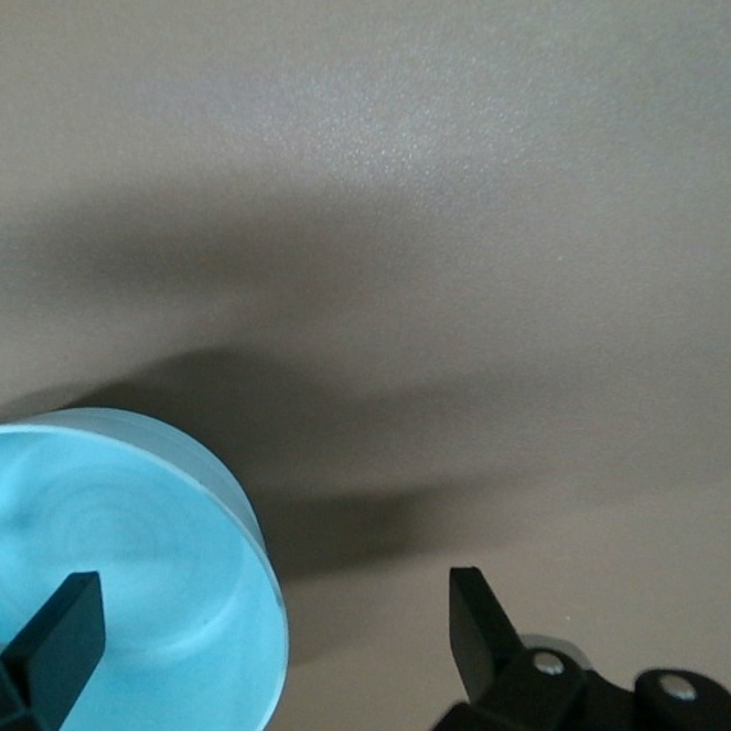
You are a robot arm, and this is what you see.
In this picture, the blue bowl seen at <8, 549> is left of the gripper or right? Answer: left
Please report the distance between the lens and the blue bowl seen at <8, 549>. Report lengths in cm. Answer: 19.2
